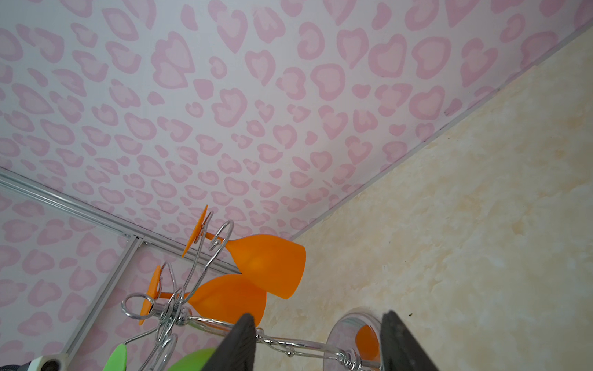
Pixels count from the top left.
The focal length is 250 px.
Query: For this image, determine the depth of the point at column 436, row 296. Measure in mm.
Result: About 363 millimeters from the camera.
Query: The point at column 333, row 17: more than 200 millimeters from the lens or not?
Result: Yep
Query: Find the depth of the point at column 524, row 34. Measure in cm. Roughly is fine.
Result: It's roughly 40 centimeters from the lens.
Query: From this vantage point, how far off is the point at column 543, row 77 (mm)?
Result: 381 millimeters or so.
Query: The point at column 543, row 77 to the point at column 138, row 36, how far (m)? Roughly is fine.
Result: Just about 0.73 meters.
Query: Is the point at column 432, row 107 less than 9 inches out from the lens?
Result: Nope
